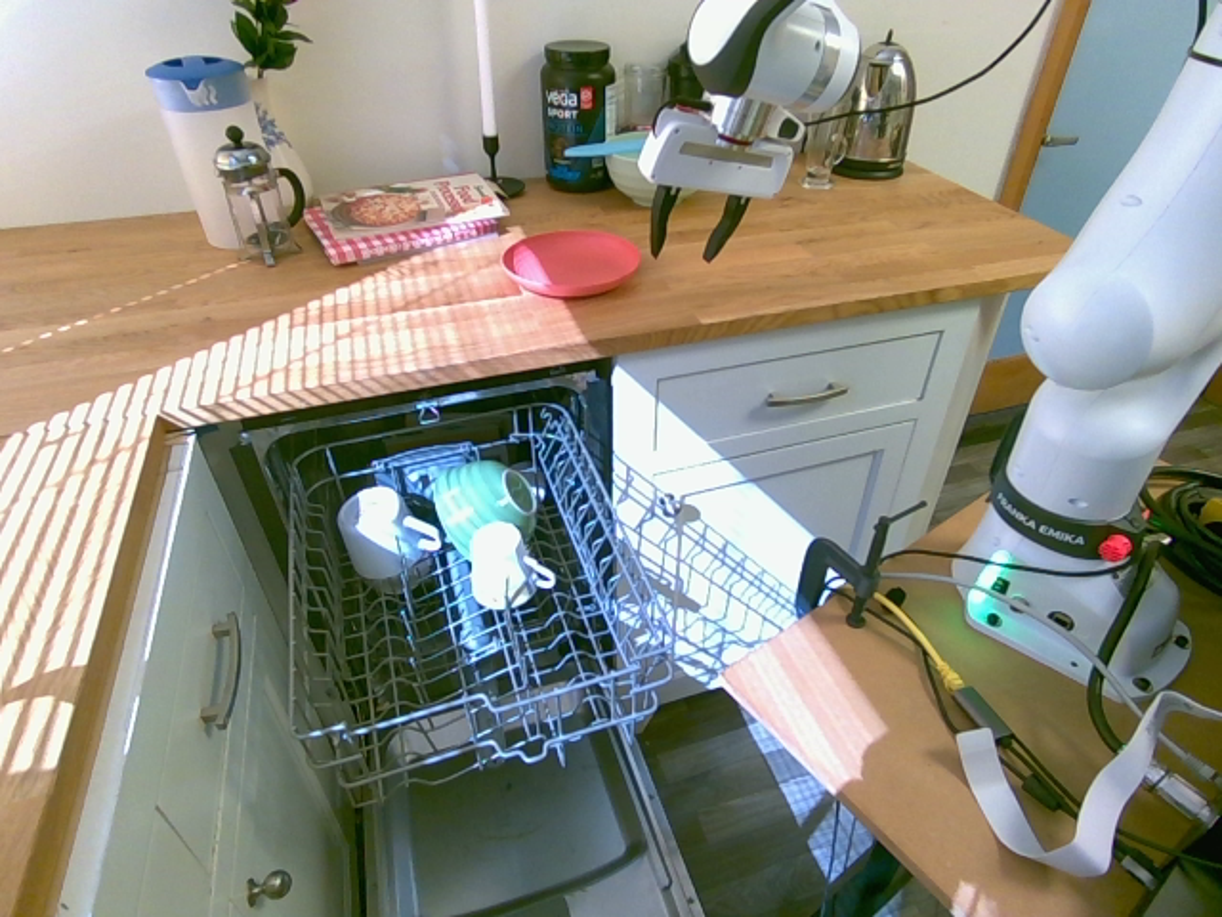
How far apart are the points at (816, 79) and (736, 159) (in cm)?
17.4
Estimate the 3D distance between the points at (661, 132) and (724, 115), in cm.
7.3
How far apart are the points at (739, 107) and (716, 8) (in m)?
0.152
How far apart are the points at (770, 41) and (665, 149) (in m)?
0.185
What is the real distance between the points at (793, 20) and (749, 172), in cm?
22.7
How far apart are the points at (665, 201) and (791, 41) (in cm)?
24.2
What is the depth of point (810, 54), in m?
0.710
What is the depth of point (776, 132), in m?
0.869
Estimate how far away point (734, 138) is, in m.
0.859
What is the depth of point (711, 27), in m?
0.688
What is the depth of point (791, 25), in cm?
69.3
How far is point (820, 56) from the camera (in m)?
0.715
